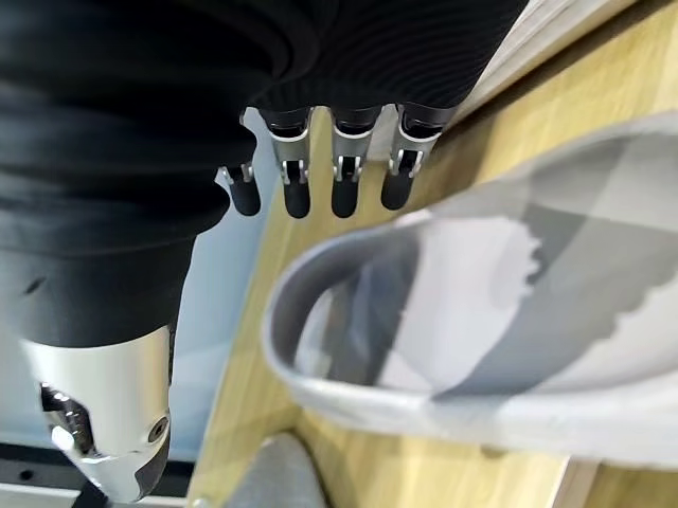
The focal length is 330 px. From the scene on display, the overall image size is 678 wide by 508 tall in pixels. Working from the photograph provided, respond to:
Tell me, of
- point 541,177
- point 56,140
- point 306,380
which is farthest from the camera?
point 541,177

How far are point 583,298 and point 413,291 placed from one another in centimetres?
6.6

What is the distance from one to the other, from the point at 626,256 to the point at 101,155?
0.515 feet

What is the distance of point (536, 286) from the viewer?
138 mm

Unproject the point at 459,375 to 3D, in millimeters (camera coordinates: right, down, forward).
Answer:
(56, 43, 138)

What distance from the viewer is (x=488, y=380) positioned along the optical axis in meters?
0.128

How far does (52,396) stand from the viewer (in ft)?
0.226

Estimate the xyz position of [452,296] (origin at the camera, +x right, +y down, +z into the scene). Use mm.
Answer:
(60, 12, 156)

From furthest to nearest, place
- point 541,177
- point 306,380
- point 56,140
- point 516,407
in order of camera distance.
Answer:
point 541,177 → point 306,380 → point 516,407 → point 56,140

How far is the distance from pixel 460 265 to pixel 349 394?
3.45 inches

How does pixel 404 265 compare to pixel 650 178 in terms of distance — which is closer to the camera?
pixel 650 178

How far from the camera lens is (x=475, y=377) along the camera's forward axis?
0.433 feet

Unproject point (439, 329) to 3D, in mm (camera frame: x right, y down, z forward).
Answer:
(53, 27, 154)

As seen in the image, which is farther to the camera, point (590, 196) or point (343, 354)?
point (343, 354)

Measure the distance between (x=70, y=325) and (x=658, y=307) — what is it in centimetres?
15.9

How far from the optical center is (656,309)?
10.6 centimetres

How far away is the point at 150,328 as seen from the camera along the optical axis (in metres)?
0.071

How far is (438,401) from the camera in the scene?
0.314 ft

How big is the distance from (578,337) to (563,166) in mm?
68

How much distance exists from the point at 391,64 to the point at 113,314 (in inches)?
2.84

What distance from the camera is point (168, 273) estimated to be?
0.068 metres

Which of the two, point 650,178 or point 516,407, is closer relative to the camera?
point 516,407

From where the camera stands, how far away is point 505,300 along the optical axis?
0.143 meters
